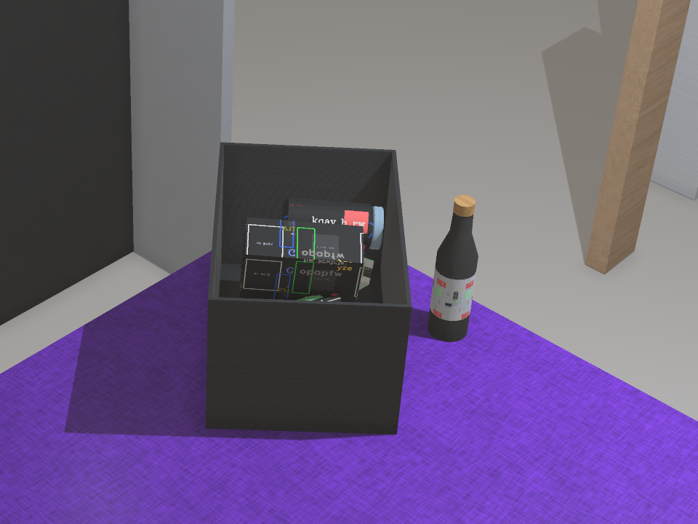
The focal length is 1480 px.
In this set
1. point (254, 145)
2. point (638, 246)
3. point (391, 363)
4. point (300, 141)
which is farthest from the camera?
point (300, 141)

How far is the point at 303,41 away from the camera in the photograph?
4.738 meters

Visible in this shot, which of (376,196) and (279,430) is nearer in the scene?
(279,430)

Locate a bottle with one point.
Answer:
[454,276]

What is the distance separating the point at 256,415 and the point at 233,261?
0.377 m

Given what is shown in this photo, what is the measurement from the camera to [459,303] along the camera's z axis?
215.5cm

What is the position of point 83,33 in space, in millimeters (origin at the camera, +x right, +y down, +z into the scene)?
(-587, -505, 3278)

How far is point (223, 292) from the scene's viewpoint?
225.0 cm

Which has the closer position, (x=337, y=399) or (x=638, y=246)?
(x=337, y=399)

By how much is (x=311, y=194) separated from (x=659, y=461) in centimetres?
64.4

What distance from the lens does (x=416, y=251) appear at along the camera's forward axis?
3847 mm

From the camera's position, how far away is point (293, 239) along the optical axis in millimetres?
1995

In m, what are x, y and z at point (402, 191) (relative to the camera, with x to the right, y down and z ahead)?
(0.147, -0.192, 4.071)

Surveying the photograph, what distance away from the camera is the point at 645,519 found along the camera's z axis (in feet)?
6.322

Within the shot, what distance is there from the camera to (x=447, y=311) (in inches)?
85.19

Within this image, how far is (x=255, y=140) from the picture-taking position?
4.233 m

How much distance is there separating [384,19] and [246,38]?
0.490 metres

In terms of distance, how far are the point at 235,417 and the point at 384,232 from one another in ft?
1.393
